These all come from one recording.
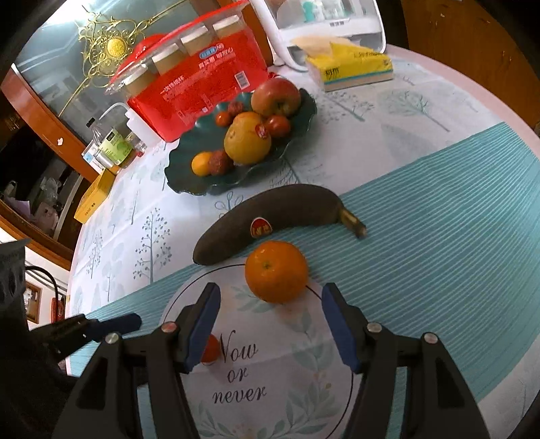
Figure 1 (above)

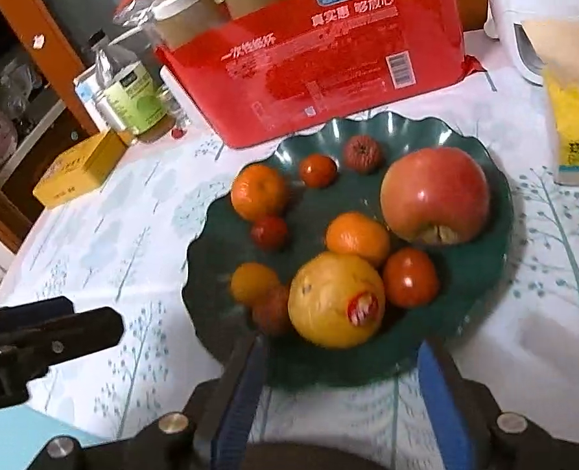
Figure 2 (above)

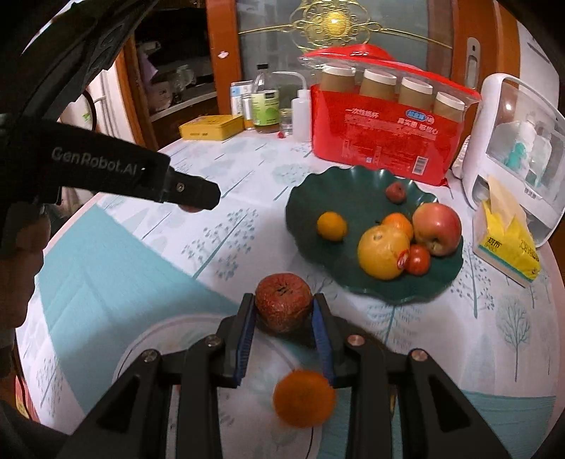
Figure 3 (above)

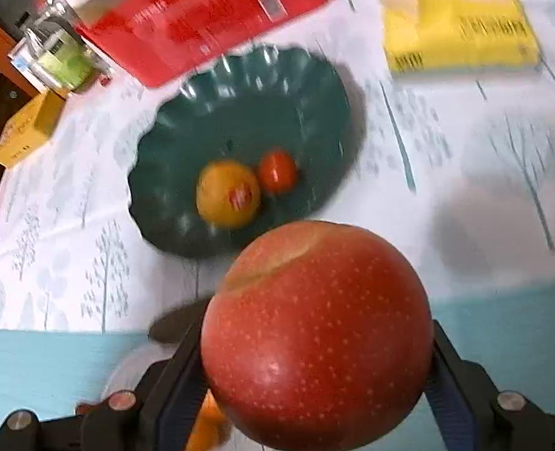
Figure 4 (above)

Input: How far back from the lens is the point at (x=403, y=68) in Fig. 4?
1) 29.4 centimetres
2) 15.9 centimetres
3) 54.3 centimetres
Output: 1
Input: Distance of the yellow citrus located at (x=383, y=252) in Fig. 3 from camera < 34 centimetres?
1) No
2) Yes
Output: 2
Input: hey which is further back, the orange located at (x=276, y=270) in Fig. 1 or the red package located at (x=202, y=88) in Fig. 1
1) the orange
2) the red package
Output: 2
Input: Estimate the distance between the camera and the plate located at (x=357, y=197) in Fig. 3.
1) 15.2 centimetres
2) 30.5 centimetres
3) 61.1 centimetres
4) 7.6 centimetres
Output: 2
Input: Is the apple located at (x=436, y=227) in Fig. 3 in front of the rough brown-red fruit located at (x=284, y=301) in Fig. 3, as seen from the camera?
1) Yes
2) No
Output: 2
